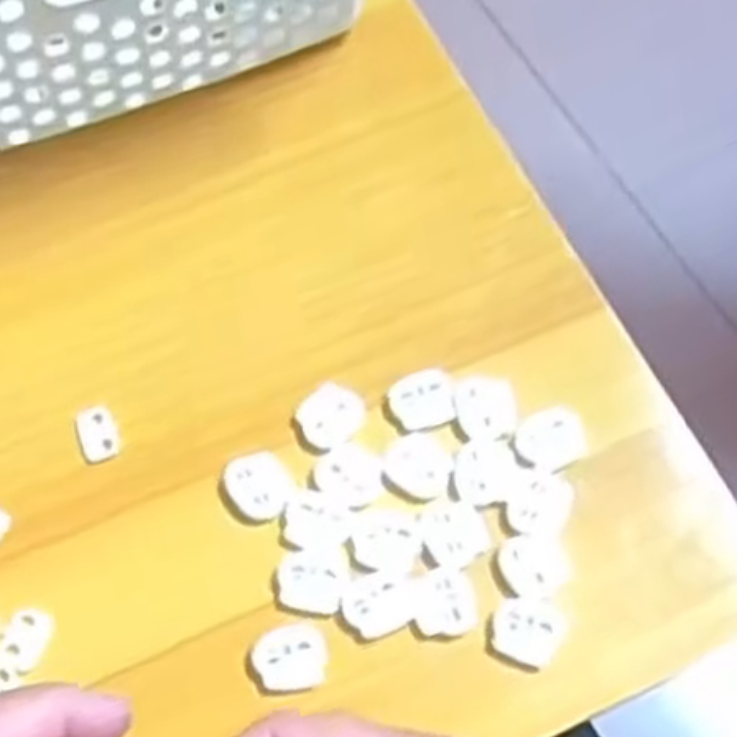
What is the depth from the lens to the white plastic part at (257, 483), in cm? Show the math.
Opposite edges: (220, 486), (293, 486)
True size parallel to the image plane ~ 2.4 cm
Size in pixels = 293 - 220 = 73 px
Focal length ~ 1200 px
Distance from the camera = focal length * true size / size in pixels = 1200 * 2.4 / 73 = 39.5 cm
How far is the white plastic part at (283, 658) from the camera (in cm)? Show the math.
Opposite edges: (247, 658), (328, 658)
True size parallel to the image plane ~ 2.5 cm
Size in pixels = 328 - 247 = 81 px
Distance from the camera = focal length * true size / size in pixels = 1200 * 2.5 / 81 = 37.0 cm
